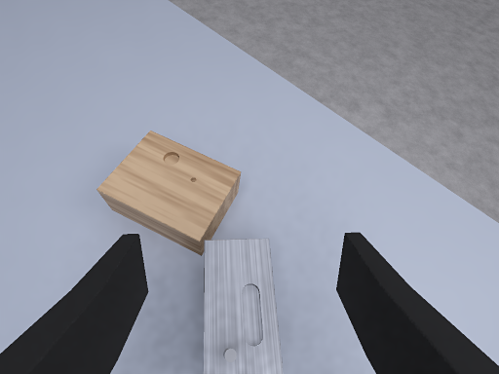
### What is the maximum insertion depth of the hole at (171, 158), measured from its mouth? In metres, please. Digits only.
0.004

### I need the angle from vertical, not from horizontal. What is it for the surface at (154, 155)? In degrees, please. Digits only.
90

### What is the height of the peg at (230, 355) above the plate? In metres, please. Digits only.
0.023

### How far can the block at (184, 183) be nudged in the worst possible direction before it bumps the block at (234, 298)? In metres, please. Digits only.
0.006

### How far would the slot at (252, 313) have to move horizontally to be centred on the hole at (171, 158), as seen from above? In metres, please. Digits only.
0.134

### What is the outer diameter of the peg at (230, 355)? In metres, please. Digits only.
0.006

